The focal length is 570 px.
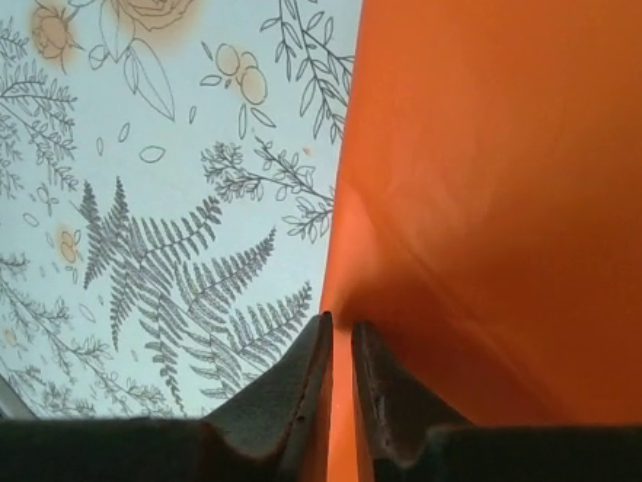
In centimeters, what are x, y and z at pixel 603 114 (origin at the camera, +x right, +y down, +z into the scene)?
(5.2, -2.3, 10.3)

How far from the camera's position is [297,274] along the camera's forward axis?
16.4 cm

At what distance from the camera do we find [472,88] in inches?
4.54

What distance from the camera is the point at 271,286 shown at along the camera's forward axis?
0.564 ft

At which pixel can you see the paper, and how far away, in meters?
[607, 128], 0.103 meters

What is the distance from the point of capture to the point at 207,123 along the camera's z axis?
0.165 meters

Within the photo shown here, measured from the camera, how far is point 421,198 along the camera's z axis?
12.9cm

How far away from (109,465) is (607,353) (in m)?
0.109

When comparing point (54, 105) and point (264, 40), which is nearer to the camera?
point (264, 40)

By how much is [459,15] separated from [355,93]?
0.030m

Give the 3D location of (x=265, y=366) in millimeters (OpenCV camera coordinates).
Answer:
(-10, 23, 107)

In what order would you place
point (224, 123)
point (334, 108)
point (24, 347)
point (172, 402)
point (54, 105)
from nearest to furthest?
point (334, 108)
point (224, 123)
point (54, 105)
point (172, 402)
point (24, 347)

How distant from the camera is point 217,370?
0.202 metres

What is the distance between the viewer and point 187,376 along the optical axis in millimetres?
214

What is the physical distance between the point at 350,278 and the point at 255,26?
0.068 meters

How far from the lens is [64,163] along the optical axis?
0.214 metres

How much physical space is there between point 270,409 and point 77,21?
15.2 centimetres

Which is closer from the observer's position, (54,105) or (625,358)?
(625,358)
